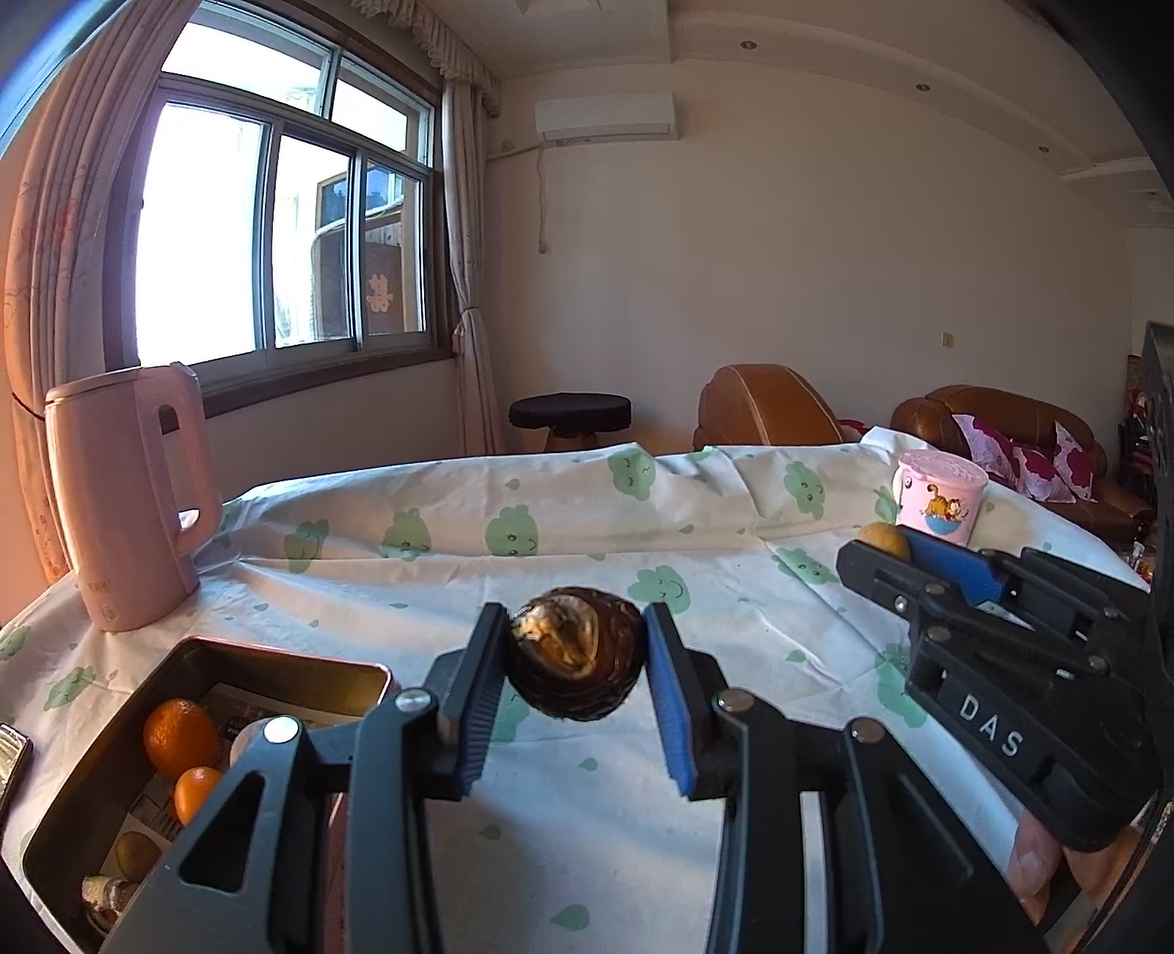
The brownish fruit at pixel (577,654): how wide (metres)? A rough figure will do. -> The brownish fruit at pixel (577,654) is approximately 0.03 m in width.
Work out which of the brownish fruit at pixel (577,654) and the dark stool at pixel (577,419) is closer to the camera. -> Checking the brownish fruit at pixel (577,654) against the dark stool at pixel (577,419), the one with less depth is the brownish fruit.
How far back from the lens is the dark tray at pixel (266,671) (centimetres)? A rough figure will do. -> Seen from the camera, the dark tray at pixel (266,671) lies at a depth of 18 cm.
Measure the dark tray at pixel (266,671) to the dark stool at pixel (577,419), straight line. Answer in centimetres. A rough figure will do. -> As the crow flies, the dark tray at pixel (266,671) to the dark stool at pixel (577,419) is 191 cm.
